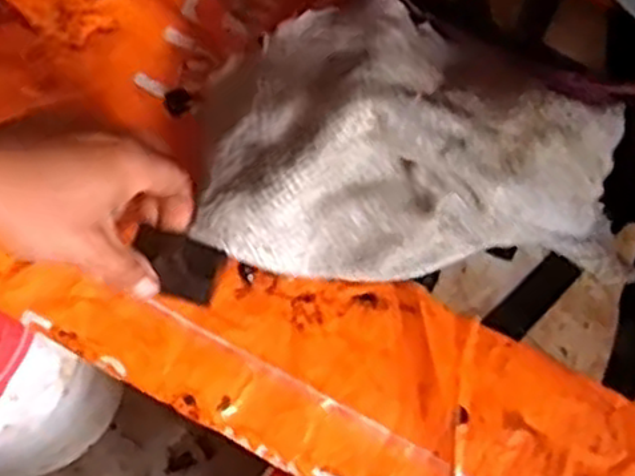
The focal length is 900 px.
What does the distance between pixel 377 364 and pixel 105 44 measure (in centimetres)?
25.2

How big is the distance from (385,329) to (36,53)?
0.27 metres

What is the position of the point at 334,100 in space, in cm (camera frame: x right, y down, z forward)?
(0.8, -6.8, 44.5)

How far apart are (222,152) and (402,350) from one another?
0.476 feet

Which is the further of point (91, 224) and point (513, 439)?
point (513, 439)

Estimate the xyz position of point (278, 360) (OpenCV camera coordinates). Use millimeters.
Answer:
(-21, 67, 494)

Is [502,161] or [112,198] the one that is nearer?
[112,198]

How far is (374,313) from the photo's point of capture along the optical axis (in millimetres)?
502

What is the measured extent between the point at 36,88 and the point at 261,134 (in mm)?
155

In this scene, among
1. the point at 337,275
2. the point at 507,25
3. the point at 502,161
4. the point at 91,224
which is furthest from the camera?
the point at 507,25

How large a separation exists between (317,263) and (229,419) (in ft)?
0.32

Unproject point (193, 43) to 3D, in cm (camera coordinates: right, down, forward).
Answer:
(-7.6, -12.0, 55.3)

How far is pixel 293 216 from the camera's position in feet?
1.56

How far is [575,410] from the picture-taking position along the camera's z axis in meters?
0.48

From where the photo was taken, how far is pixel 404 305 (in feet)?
1.62

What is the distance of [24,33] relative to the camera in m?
0.55

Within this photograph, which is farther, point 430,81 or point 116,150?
point 430,81

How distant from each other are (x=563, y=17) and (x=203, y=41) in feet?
0.77

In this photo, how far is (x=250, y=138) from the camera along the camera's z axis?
0.47 metres

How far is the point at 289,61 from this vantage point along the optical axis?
0.48 meters

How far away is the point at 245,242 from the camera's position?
1.531 feet

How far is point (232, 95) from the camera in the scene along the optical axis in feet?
1.66

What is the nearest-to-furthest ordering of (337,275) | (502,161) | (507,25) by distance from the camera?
(502,161) → (337,275) → (507,25)
